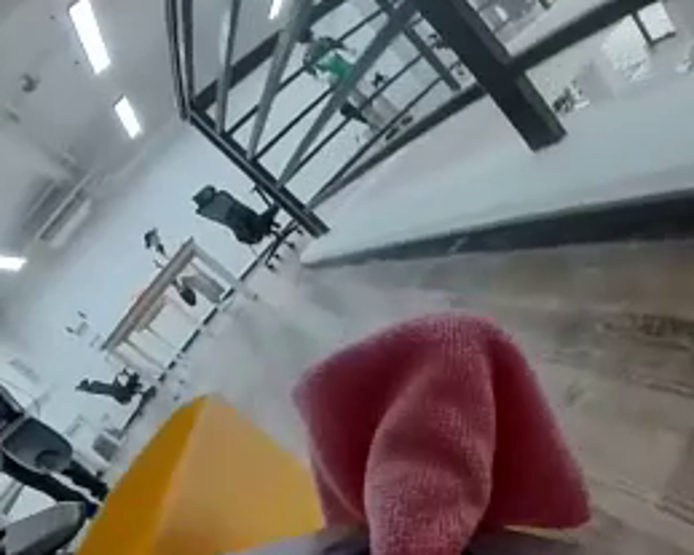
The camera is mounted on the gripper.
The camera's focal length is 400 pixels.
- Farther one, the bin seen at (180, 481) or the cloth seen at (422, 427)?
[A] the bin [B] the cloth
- A
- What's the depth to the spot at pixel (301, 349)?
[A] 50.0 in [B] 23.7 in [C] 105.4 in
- A
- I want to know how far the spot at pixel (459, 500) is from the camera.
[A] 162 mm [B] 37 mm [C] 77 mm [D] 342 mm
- C
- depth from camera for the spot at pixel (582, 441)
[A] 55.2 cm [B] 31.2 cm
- B
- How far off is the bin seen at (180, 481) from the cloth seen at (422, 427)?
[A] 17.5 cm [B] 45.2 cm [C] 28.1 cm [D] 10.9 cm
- D
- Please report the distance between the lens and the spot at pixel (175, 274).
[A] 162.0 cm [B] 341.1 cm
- B
